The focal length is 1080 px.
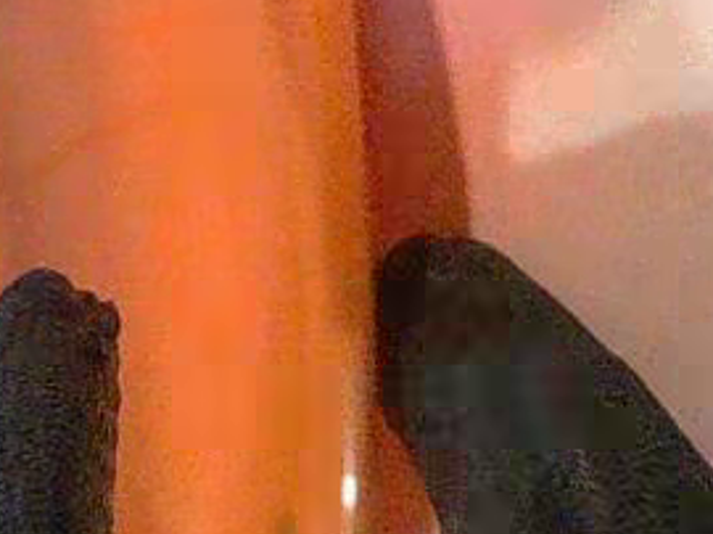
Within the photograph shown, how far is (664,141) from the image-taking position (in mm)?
92

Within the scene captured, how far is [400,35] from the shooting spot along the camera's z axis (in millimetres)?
111

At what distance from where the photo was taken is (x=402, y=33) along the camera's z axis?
0.364 feet

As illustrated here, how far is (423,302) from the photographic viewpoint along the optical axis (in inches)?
3.73

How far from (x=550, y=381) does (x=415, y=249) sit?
2.3 centimetres

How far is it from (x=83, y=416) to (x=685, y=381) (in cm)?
5.1

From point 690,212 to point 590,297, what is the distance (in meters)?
0.013

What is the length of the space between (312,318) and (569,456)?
32mm

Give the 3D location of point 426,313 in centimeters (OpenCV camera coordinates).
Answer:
(0.6, 0.4, 9.4)

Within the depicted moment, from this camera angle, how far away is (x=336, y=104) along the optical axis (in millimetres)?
100

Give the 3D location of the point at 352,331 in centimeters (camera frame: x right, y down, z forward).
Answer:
(-0.1, 0.6, 9.9)

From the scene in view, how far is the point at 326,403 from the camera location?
99 mm

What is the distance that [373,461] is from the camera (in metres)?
0.103

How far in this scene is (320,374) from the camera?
0.326 feet

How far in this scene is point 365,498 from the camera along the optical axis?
0.102 m

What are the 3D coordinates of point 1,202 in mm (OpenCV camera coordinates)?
(-86, -15, 250)
